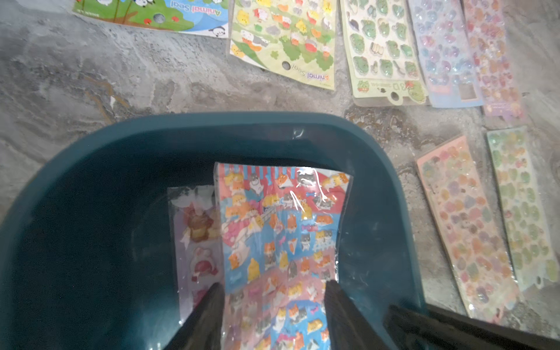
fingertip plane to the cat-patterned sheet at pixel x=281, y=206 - 1.6 inches
